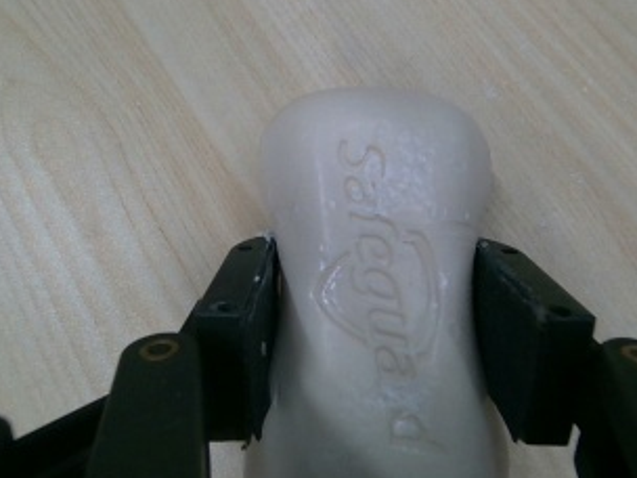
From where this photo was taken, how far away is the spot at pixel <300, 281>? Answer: Approximately 7.5 centimetres.
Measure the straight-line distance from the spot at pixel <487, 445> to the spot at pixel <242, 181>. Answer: Approximately 8.2 centimetres.
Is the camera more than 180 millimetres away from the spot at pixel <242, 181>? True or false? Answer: False.
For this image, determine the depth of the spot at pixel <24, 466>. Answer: Approximately 5.8 centimetres.
